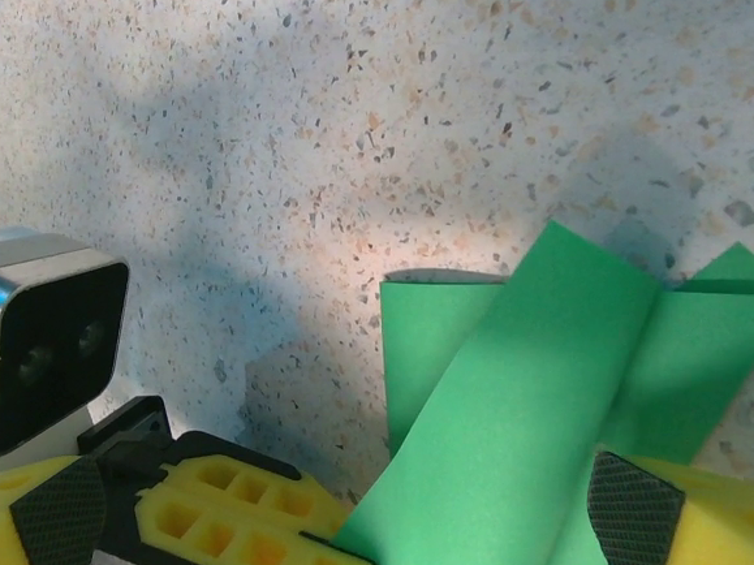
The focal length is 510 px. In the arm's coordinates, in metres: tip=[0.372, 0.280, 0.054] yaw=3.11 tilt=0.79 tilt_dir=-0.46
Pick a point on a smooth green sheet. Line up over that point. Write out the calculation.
Smooth green sheet: at (481, 496)
Where the gripper would land: (423, 437)
Offset right in the image ≈ 0.013 m
Offset up in the image ≈ -0.009 m
Image right, in the arm's axes = (cos(yaw), sin(yaw)) = (cos(3.11), sin(3.11)) = (-1.000, 0.032)
Image up, in the arm's axes = (-sin(yaw), cos(yaw)) = (-0.032, -1.000)
Move = offset right · image right + offset up · image up = 0.013 · (-1.000, 0.032) + (-0.009) · (-0.032, -1.000) = (-0.013, 0.009) m
Target = tip + move = (0.372, 0.280) + (-0.013, 0.009) = (0.359, 0.289) m
Length of the move = √((-0.013)² + 0.009²) = 0.016 m
Already lined up (within 0.02 m)? 0.016 < 0.02, so yes
